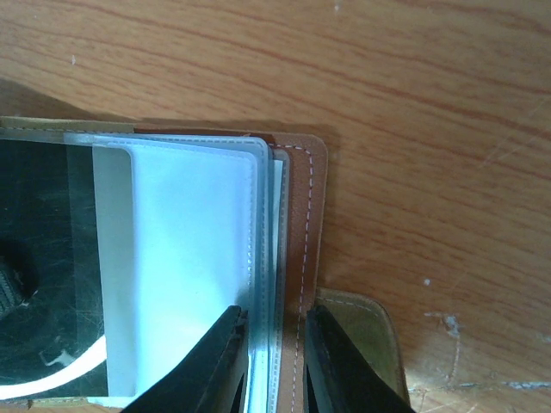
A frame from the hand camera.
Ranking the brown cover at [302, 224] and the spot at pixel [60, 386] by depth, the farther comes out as the spot at pixel [60, 386].
